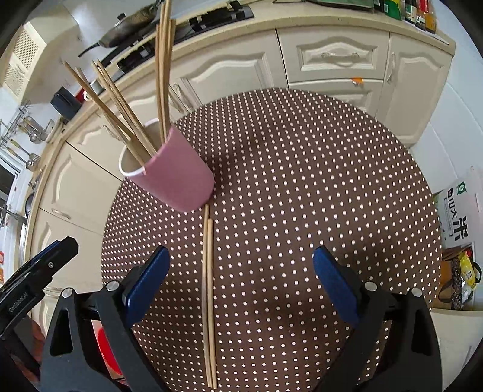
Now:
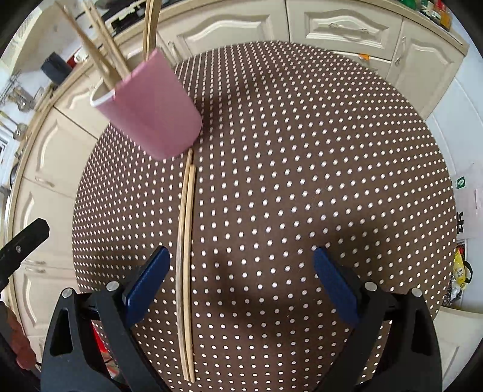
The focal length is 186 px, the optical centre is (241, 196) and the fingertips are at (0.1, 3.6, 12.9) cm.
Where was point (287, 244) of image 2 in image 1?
[295, 264]
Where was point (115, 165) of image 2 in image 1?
[139, 212]
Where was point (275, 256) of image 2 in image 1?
[286, 274]
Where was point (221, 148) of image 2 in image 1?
[232, 203]
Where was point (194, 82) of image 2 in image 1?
[203, 137]
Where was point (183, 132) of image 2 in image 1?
[200, 192]
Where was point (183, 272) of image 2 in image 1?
[207, 302]
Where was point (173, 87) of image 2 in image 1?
[189, 157]
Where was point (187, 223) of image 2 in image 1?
[209, 265]
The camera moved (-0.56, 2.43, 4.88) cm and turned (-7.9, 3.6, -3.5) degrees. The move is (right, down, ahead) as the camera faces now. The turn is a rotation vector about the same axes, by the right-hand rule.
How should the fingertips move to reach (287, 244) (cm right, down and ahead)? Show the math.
In image 1: (295, 264)
Lens distortion: too large to triangulate
Depth by eye ~ 14.2 cm
Right of the camera ~ 3.7 cm
Down from the camera ~ 3.8 cm
From the fingertips = (right, down, depth) - fingertips = (3.7, 3.8, 14.2) - (0.1, 3.6, 12.9) = (3.6, 0.2, 1.3) cm
If I closed now, would that point be between the fingertips? maybe
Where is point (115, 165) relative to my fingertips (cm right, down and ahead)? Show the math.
In image 1: (139, 212)
Lens distortion: too large to triangulate
Depth by eye ~ 22.1 cm
Right of the camera ~ -18.2 cm
Down from the camera ~ -4.5 cm
From the fingertips = (right, down, depth) - fingertips = (-18.2, -4.5, 22.1) - (0.1, 3.6, 12.9) = (-18.3, -8.1, 9.2) cm
If I closed now, would that point be between the fingertips? no
